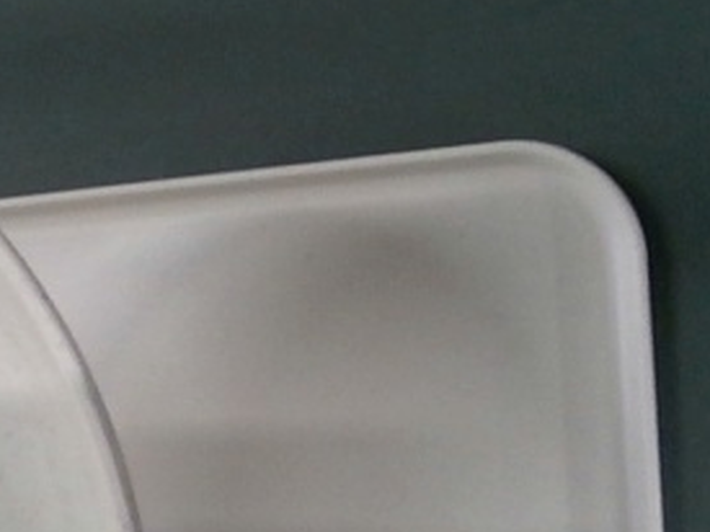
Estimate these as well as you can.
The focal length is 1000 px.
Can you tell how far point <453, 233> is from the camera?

29.5 cm

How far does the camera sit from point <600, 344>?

28.4 cm

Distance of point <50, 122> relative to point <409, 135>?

12.2 cm

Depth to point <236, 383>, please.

30.7 cm

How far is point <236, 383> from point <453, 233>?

7.9 cm

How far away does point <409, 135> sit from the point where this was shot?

30.2 cm

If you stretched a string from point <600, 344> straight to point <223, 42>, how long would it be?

14.6 cm

